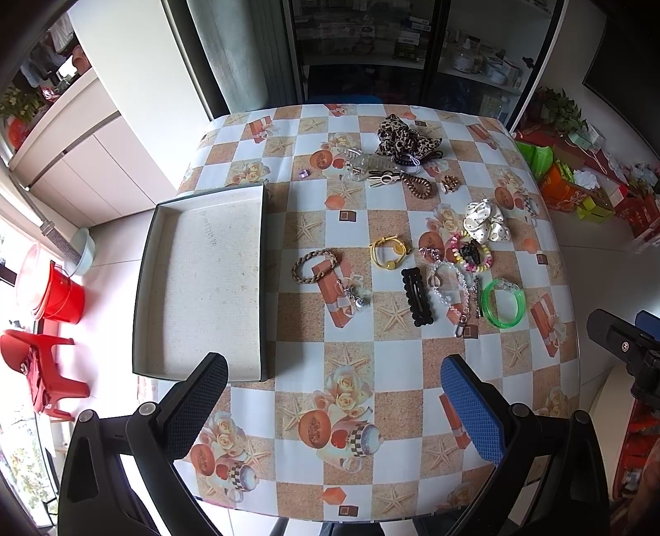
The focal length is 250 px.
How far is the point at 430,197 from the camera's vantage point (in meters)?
0.386

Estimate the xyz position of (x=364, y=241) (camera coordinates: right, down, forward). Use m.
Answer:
(0.045, -0.058, 0.363)

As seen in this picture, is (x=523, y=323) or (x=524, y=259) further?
(x=524, y=259)

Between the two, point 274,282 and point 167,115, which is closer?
point 274,282

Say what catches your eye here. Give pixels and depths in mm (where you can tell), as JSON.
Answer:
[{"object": "small silver charm", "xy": [358, 298], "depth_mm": 332}, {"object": "clear beaded chain", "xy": [450, 289]}, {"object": "tabletop", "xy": [355, 342], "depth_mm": 317}]

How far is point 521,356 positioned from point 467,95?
3.248ft

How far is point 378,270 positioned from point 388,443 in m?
0.234

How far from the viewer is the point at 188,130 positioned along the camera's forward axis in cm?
52.8

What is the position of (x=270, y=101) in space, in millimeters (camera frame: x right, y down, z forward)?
(-156, -451, 505)

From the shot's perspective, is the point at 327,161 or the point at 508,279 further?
the point at 327,161

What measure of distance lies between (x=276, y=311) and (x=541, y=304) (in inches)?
16.45

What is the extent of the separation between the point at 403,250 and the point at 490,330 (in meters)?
0.175

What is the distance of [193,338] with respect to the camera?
31.7cm

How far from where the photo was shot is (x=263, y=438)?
0.278 meters

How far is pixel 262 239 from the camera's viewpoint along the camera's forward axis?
0.345m

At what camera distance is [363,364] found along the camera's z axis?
1.009ft

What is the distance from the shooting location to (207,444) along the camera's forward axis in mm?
272

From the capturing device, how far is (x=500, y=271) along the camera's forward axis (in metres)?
0.338
